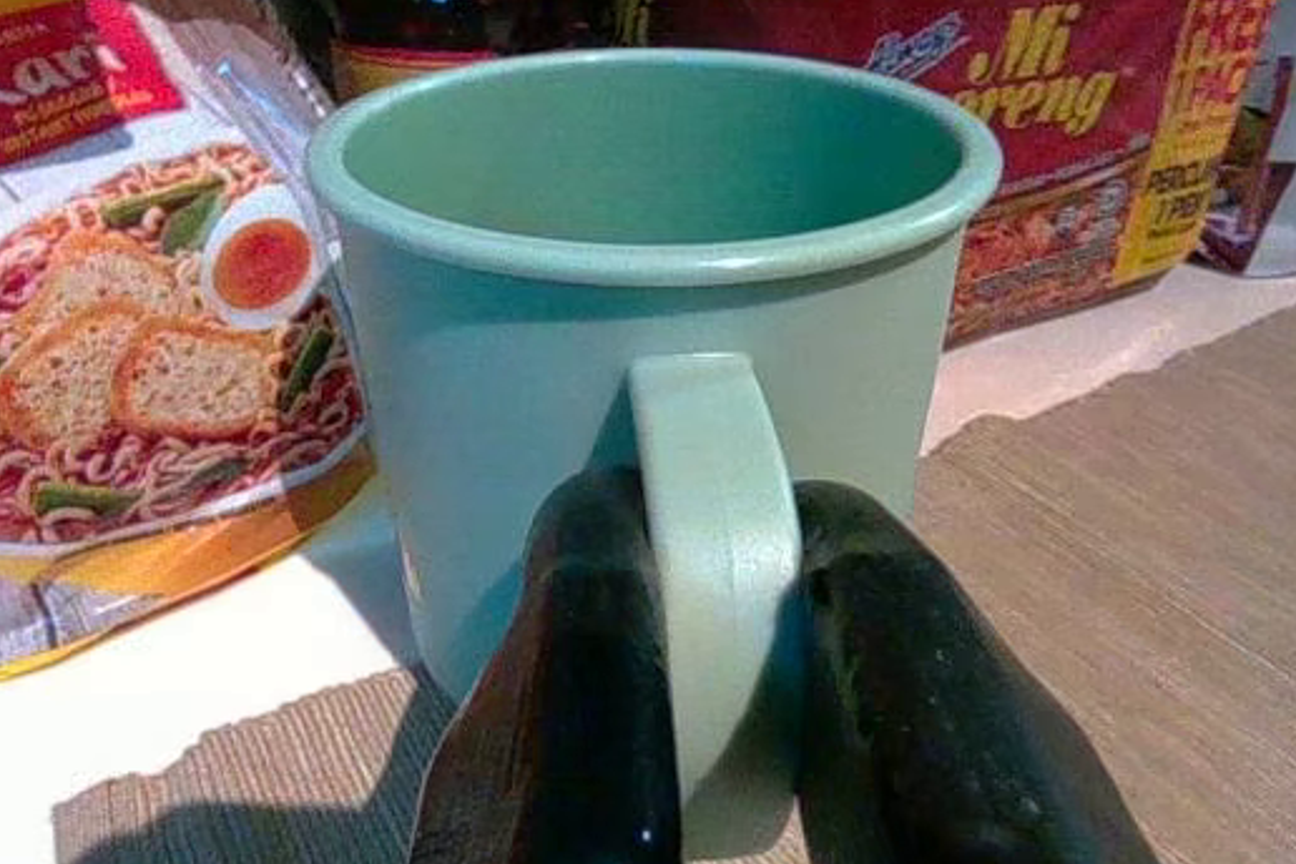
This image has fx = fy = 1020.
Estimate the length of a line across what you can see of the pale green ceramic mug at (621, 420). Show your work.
True size ≈ 8.2 cm
Edges: (364, 351), (910, 499)
Size in the image = √((910 − 364)² + (499 − 351)²) = 566 px
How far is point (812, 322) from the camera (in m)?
0.107
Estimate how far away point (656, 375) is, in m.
0.101
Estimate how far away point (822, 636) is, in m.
0.072
